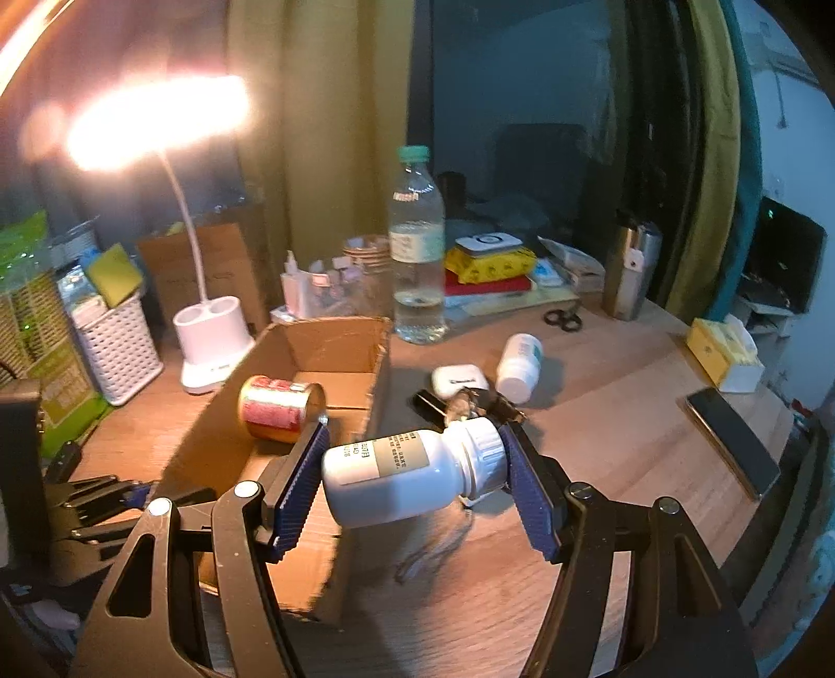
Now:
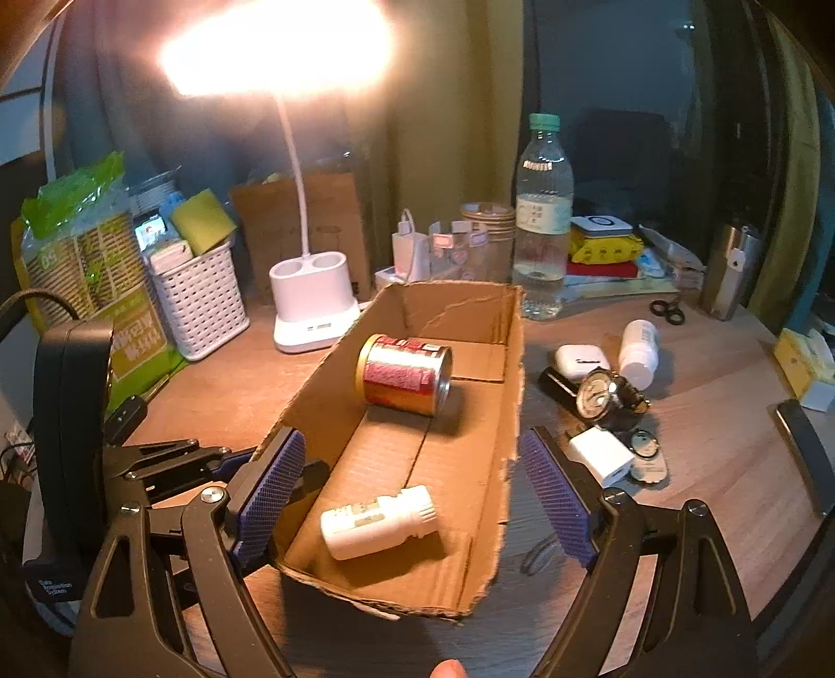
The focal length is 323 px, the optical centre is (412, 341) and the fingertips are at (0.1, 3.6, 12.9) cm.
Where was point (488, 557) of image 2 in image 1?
[321, 565]
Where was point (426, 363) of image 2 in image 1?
[293, 401]
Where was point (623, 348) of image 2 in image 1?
[501, 364]
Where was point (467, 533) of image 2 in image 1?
[320, 545]
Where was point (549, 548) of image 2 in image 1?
[421, 560]
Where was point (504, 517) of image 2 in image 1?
[337, 531]
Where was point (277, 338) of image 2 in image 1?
[185, 381]
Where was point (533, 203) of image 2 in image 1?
[402, 235]
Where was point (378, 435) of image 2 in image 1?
[263, 465]
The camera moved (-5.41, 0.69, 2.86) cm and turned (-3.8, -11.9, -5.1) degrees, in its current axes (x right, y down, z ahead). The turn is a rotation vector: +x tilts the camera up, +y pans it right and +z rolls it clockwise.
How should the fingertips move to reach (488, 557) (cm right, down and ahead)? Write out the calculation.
In image 1: (321, 565)
Lens distortion: too large to triangulate
Depth ≈ 11.0 cm
Right of the camera ≈ 3.2 cm
Down from the camera ≈ 9.1 cm
From the fingertips = (right, down, depth) − fingertips = (3.2, 9.1, 11.0) − (0.1, 3.6, 12.9) = (3.1, 5.5, -1.9) cm
Is that point where the fingertips would close? no
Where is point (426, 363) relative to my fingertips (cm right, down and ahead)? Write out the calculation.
In image 1: (293, 401)
Lens distortion: too large to triangulate
Depth ≈ 22.5 cm
Right of the camera = (x − centre x) × depth ÷ focal length = (426 − 412) × 22.5 ÷ 323 = 1.0 cm
Down from the camera = (y − centre y) × depth ÷ focal length = (363 − 341) × 22.5 ÷ 323 = 1.5 cm
From the fingertips = (right, down, depth) − fingertips = (1.0, 1.5, 22.5) − (0.1, 3.6, 12.9) = (0.9, -2.1, 9.6) cm
Is that point where the fingertips would close? no
